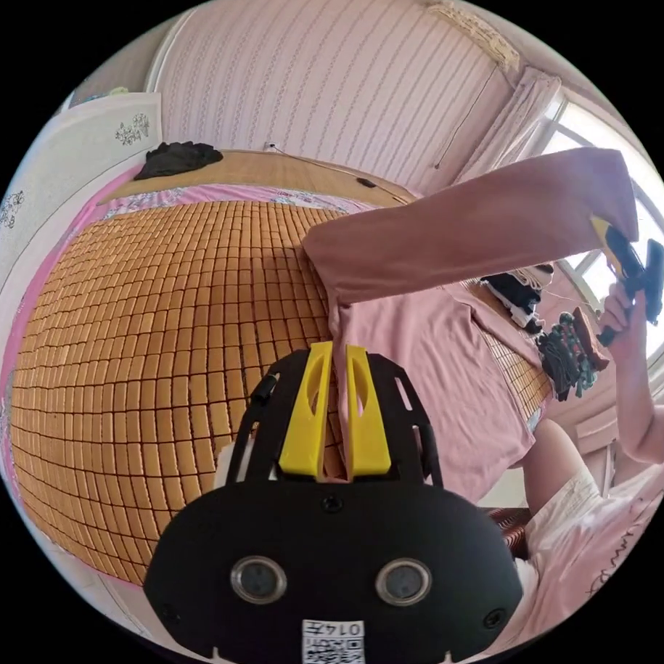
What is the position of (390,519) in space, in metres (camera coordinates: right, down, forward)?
(0.015, 0.048, 0.038)

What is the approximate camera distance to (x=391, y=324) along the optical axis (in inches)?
12.83

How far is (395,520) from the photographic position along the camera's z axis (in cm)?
3.7

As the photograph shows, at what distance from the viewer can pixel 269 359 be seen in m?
0.252

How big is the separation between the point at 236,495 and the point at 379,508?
4.1cm

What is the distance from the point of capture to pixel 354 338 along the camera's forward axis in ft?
0.957

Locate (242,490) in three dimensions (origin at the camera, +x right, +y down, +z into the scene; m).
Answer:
(-0.026, 0.045, 0.045)

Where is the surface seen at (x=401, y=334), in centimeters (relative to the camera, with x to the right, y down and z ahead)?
(11.2, 0.3, 31.7)

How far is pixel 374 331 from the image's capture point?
309 mm

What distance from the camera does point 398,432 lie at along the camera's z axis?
0.225ft

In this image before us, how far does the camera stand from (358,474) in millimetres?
57

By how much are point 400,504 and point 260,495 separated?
0.128ft

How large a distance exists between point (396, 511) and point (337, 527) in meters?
0.016

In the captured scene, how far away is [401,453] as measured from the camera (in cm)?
6.1

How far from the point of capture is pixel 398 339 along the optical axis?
1.019 ft

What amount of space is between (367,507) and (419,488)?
0.016 metres

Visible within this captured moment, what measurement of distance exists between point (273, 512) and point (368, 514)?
0.083ft
